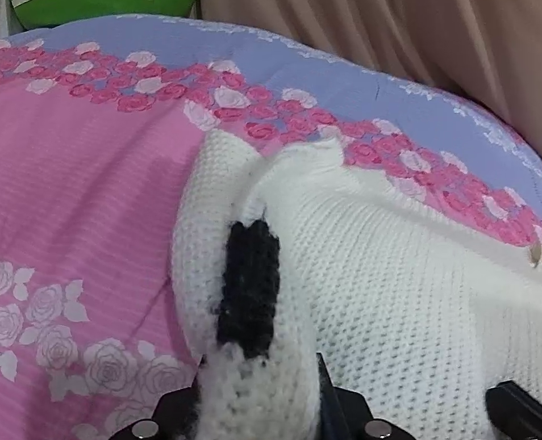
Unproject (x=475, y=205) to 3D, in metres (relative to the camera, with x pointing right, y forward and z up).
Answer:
(0.204, 0.309, 0.021)

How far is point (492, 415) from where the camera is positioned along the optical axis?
0.114 metres

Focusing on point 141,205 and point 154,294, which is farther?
point 141,205

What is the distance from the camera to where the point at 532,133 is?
501mm

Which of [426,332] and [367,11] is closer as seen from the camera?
[426,332]

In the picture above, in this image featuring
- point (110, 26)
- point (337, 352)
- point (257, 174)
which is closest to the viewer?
point (337, 352)

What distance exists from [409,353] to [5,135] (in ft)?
1.040

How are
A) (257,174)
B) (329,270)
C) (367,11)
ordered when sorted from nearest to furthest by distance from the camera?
(329,270) < (257,174) < (367,11)

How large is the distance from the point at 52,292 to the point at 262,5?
562 millimetres

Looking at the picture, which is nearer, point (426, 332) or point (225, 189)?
point (426, 332)

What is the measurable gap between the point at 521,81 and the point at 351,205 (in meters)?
0.510

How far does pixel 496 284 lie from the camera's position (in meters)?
0.184

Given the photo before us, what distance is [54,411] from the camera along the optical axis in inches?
4.24

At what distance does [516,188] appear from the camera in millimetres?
375

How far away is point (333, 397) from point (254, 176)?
0.127 m

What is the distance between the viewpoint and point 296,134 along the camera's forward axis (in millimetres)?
299

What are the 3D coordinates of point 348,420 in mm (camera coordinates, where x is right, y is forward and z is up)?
(21, 79, -52)

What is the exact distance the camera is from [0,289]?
0.448 feet

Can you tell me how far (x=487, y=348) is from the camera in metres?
0.148

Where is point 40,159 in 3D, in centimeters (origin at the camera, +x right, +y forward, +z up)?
(-16.2, 20.8, 4.9)

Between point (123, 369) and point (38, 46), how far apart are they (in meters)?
0.455

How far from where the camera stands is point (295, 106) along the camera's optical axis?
337 mm

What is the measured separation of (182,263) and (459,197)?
27.8 cm
